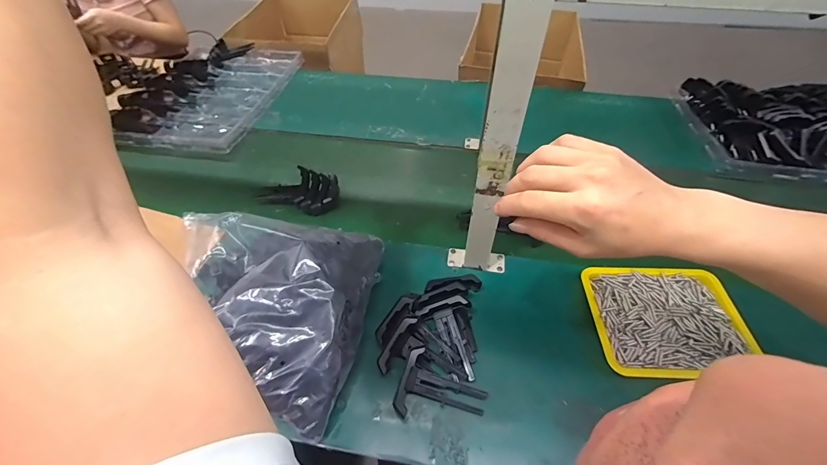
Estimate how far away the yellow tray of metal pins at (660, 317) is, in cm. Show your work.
Edges: (582, 272), (762, 352)
Actual size ≈ 30.0 cm
Size in pixels = √((762 − 582)² + (352 − 272)²) = 197 px
Focal length ≈ 350 px
Depth = focal length × actual size / size in pixels = 350 × 30.0 / 197 = 53.3 cm
